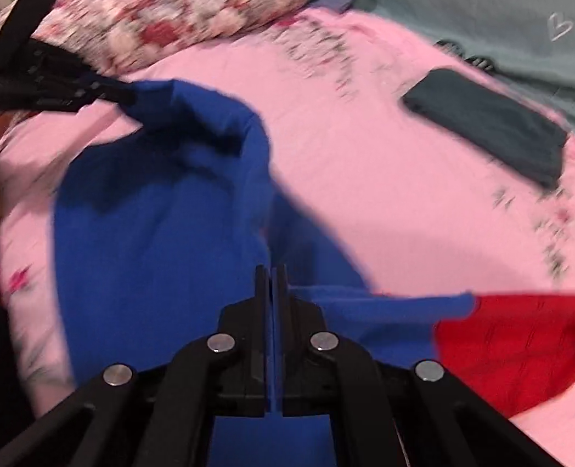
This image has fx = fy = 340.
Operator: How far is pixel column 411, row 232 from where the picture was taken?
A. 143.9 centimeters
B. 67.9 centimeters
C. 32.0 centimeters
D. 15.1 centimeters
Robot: C.
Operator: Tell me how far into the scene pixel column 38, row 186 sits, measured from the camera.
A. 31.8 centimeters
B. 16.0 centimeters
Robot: A.
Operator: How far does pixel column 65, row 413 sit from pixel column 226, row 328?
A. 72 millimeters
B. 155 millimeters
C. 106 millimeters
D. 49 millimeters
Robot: D.
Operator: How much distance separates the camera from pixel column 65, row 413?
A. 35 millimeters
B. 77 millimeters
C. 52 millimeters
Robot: C.
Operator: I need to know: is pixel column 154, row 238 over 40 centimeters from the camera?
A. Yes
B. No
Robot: B.
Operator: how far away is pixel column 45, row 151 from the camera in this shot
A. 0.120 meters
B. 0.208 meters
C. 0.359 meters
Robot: C.
